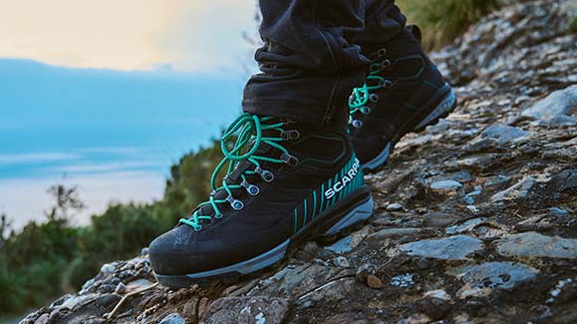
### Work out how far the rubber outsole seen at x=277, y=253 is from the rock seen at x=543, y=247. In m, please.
0.300 m

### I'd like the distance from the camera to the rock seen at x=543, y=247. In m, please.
0.894 m

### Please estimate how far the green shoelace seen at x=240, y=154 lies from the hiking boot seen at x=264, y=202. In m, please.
0.086 m

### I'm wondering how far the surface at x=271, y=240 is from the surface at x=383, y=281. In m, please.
0.149 m

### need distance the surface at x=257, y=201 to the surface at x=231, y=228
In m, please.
0.048 m

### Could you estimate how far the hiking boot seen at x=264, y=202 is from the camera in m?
1.003 m

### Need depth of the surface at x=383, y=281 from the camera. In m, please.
0.921 m

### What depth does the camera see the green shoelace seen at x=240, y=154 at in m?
1.059 m

